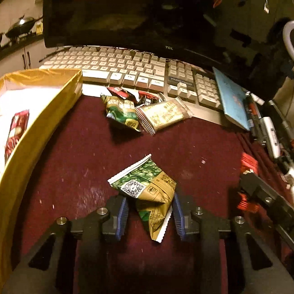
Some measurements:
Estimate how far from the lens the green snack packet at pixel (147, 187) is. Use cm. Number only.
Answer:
9.4
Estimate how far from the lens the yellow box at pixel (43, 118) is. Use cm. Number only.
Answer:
11.5
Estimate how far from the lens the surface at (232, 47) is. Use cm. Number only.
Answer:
22.6
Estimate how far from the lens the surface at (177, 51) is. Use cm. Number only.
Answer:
27.6
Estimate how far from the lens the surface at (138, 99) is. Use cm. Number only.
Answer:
21.7
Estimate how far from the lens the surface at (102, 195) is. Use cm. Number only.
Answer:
12.0
